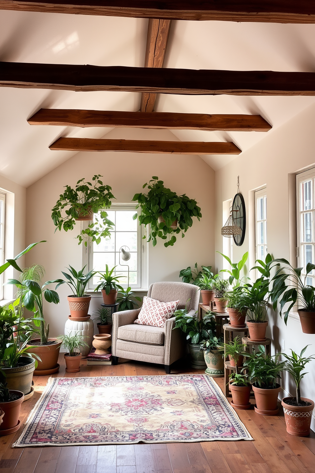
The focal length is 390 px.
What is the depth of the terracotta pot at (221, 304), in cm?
432.8
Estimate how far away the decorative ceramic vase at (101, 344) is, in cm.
494.1
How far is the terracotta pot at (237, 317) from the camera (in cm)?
379.5
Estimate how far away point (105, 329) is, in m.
5.414
